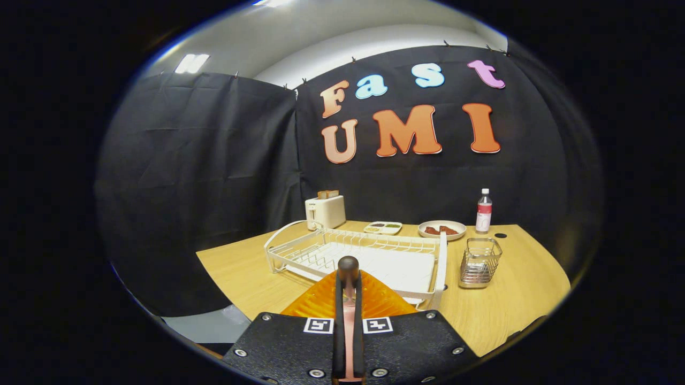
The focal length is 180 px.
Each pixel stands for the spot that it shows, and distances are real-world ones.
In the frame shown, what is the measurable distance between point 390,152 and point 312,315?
0.89 metres

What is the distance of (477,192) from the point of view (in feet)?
2.10

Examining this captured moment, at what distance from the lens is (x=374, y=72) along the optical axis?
2.796 feet

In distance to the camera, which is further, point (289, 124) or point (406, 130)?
point (289, 124)

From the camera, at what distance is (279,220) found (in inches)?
44.81

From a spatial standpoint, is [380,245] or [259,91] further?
[259,91]

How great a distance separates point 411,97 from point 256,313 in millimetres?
1155

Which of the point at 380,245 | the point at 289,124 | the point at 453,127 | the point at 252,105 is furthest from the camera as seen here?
the point at 289,124

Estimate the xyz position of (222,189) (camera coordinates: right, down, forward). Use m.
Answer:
(-0.727, -0.065, 0.837)

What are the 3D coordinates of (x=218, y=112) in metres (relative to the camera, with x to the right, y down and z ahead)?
(-0.812, -0.631, 0.738)

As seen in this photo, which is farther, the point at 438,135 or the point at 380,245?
the point at 438,135

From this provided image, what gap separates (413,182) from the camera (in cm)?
81.2

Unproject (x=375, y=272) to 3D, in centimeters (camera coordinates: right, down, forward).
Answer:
(6.4, 19.4, 36.8)

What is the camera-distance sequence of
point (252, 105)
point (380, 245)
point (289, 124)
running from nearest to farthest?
1. point (380, 245)
2. point (252, 105)
3. point (289, 124)

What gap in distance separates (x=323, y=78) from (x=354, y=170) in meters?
0.96

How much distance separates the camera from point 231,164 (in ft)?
2.86

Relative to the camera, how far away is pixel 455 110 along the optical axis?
2.096 feet

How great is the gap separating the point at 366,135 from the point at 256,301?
0.98m

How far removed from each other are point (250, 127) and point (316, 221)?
0.86m

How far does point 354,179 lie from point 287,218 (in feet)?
1.85

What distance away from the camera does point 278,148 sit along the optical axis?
3.780 ft

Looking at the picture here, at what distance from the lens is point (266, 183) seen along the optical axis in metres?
1.08

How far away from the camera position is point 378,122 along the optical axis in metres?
0.88
